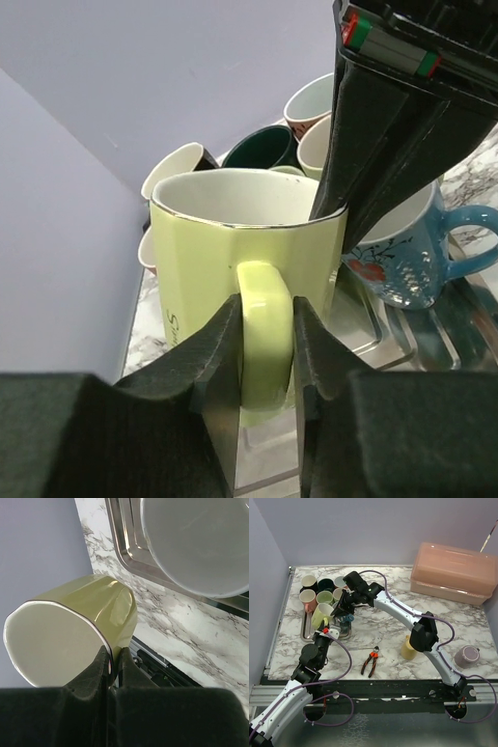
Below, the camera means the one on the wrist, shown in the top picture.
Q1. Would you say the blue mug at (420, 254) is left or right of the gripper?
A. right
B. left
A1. A.

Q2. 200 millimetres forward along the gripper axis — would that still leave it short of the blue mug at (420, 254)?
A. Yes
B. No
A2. B.

